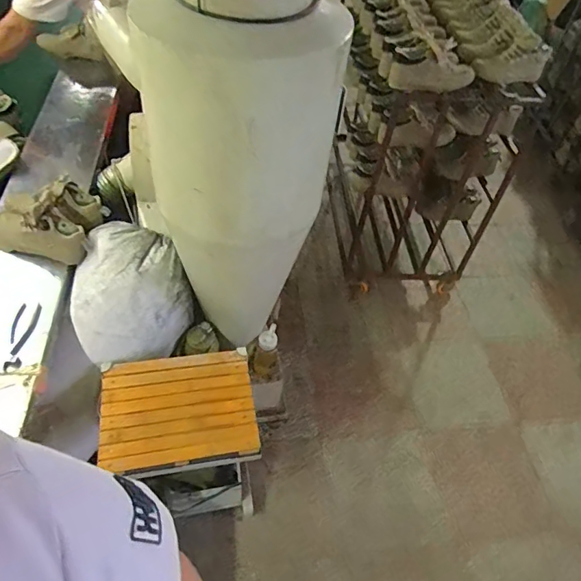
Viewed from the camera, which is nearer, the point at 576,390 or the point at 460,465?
the point at 460,465

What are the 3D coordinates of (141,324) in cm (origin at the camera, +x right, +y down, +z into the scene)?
(-39.2, 8.9, 124.3)

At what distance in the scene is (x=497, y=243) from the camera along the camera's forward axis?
2.424 meters

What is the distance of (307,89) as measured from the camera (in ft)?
2.674

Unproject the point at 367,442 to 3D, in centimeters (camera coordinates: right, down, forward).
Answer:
(27.9, 55.2, 171.0)

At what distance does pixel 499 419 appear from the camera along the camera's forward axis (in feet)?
5.937

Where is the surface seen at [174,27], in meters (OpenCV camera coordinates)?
(-0.179, -0.407, 0.729)

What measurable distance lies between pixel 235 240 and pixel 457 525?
1.203m

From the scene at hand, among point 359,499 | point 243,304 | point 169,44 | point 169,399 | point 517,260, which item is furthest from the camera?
point 517,260

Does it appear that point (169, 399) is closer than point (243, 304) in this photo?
Yes

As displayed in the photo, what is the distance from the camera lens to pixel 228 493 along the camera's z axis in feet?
4.734

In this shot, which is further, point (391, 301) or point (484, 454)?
point (391, 301)

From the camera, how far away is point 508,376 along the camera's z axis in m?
1.926

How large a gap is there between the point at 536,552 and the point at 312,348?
1013mm

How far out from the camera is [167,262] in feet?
4.145

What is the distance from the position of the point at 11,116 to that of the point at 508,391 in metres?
2.205

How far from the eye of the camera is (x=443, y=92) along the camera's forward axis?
1467 mm

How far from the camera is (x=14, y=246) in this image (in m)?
1.246

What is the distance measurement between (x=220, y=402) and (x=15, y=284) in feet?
1.981

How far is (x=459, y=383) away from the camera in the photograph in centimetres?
191.9

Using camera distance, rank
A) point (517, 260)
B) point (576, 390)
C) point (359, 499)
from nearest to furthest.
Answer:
point (359, 499) < point (576, 390) < point (517, 260)

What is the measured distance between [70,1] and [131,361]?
1.202 m

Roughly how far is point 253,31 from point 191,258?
530 millimetres
